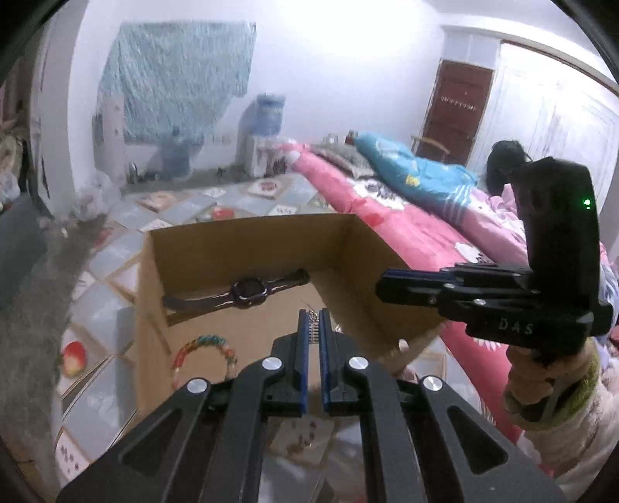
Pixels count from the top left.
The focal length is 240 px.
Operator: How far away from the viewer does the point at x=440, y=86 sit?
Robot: about 2007 mm
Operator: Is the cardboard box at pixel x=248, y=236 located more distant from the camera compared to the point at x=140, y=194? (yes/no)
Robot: no
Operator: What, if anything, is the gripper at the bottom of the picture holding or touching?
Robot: A small, silvery, chain-like item
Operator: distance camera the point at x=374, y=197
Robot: about 645 mm
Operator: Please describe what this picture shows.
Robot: In a room with pink bedding and a light blue cloth on the wall, a black two-fingered gripper reaches over an open cardboard box containing a watch and a beaded bracelet, while a person's hand holds another black gripper at the right.
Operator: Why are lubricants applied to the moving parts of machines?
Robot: Lubricants reduce friction and wear between the moving parts.
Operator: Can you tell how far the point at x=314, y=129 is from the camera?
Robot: about 2020 mm
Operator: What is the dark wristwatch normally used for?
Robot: It is normally worn on the wrist to tell the time.
